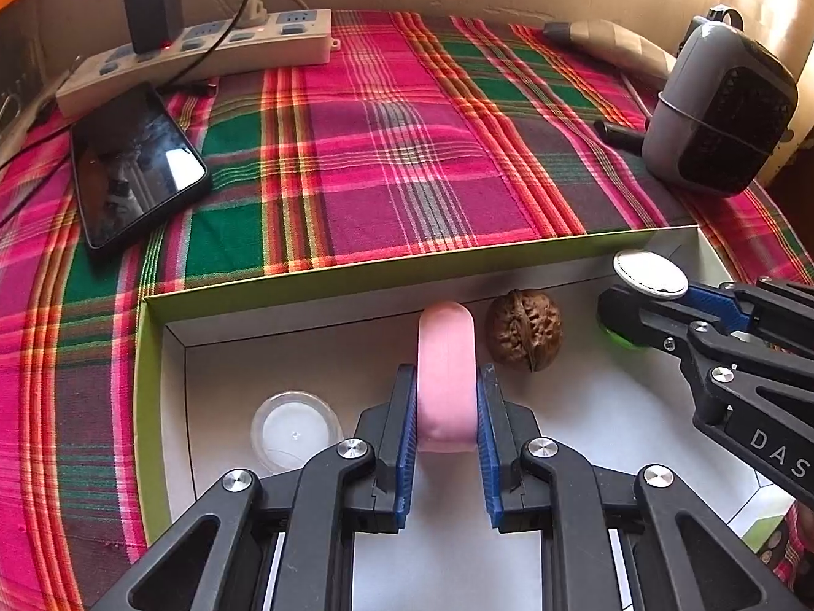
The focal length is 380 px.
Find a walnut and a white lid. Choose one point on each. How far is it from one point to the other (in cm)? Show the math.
Walnut: pixel (525, 329), depth ≈ 12.4 cm
White lid: pixel (649, 274), depth ≈ 13.6 cm
Offset across the image ≈ 5.8 cm
Depth offset = 13.6 - 12.4 = 1.2 cm
Total distance = √(offset across the image² + depth offset²) = √(5.8² + 1.2²) = 5.9 cm
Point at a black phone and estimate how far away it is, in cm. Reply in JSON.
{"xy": [135, 166], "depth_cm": 14.6}
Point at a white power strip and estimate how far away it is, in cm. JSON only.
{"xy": [197, 48], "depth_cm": 19.8}
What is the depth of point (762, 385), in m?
0.074
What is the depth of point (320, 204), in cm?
16.5
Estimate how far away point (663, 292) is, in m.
0.127
